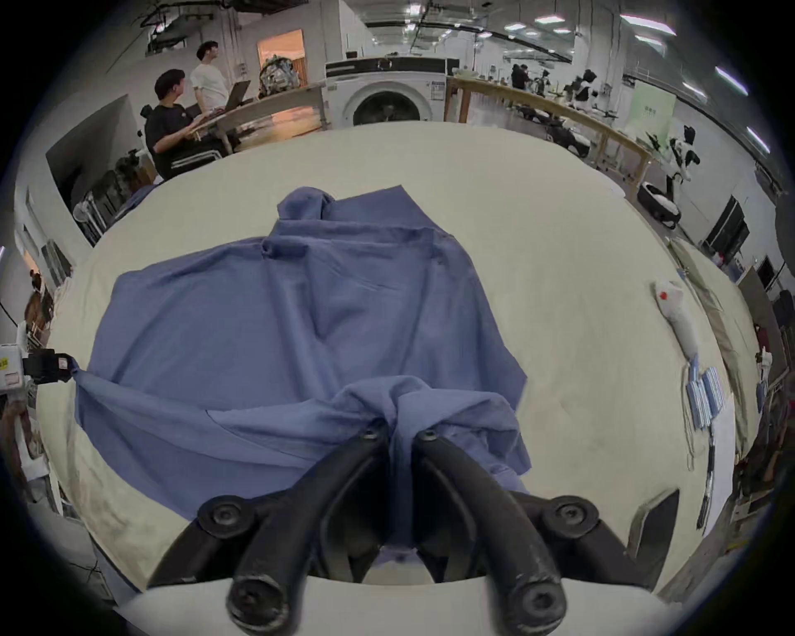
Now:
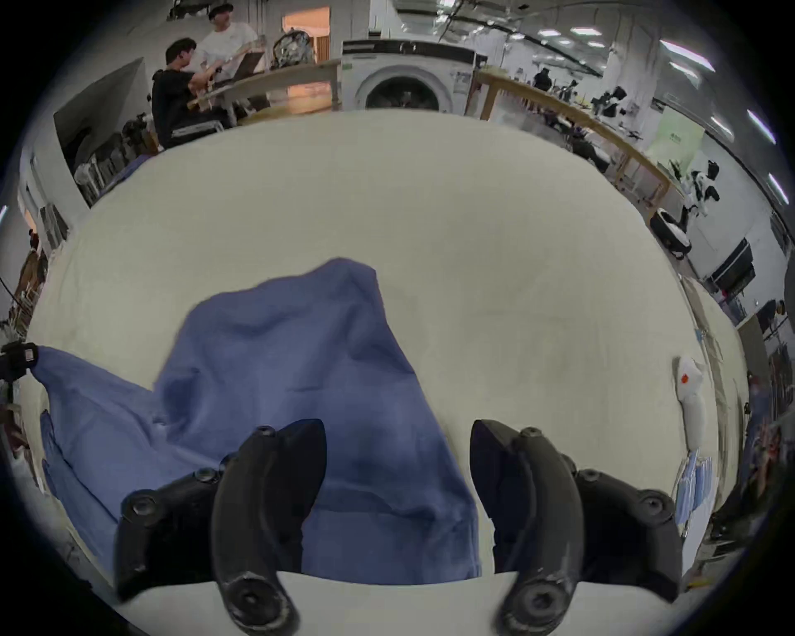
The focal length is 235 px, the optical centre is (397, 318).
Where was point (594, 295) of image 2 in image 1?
[567, 239]
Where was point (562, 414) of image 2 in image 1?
[554, 317]
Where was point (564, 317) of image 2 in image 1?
[542, 253]
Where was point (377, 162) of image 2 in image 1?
[378, 165]
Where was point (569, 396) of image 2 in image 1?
[557, 304]
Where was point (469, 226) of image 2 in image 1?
[457, 201]
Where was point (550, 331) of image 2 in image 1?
[531, 262]
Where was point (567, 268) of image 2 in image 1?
[540, 222]
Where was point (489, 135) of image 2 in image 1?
[467, 135]
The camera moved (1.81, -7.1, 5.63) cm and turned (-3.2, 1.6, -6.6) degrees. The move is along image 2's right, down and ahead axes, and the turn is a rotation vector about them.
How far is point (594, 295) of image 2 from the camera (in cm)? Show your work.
Match in image 1: (567, 239)
Lens distortion: too large to triangulate
Estimated depth ≈ 20.7 cm
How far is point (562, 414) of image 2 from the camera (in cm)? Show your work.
Match in image 1: (554, 317)
Lens distortion: too large to triangulate
Estimated depth ≈ 14.6 cm
